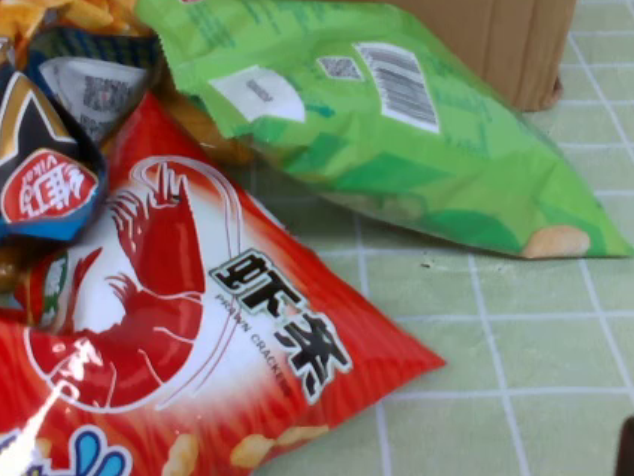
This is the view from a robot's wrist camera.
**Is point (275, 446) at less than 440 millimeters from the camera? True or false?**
True.

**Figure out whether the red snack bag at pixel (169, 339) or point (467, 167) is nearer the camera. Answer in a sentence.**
Looking at point (467, 167) and the red snack bag at pixel (169, 339), the camera sits closer to the red snack bag at pixel (169, 339).

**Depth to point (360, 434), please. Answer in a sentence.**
Point (360, 434) is at a depth of 341 millimeters.

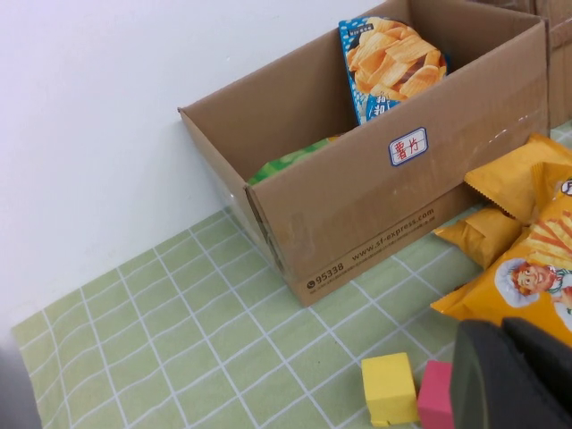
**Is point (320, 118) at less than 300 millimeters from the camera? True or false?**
False.

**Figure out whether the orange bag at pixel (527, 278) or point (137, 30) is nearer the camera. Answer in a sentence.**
Looking at point (137, 30) and the orange bag at pixel (527, 278), the camera sits closer to the orange bag at pixel (527, 278).

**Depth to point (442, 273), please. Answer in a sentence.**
Point (442, 273) is at a depth of 495 millimeters.

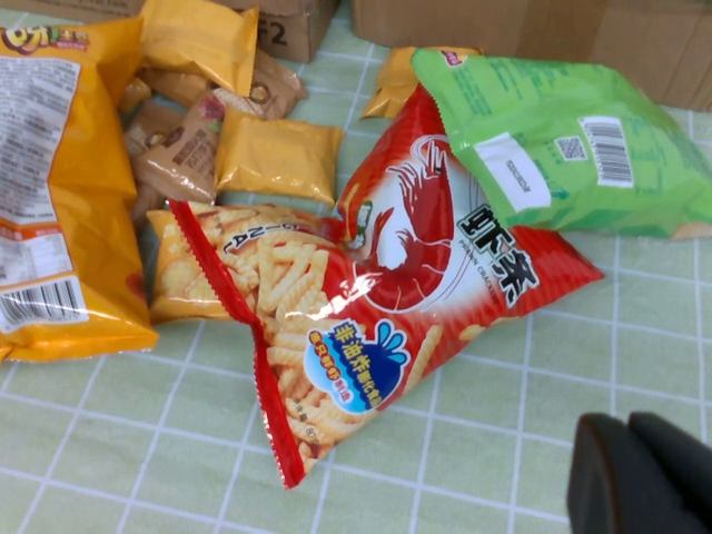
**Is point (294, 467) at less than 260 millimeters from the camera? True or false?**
False.

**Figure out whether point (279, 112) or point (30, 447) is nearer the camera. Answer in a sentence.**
Looking at point (30, 447) and point (279, 112), the camera sits closer to point (30, 447).

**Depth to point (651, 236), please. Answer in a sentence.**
Point (651, 236) is at a depth of 443 millimeters.

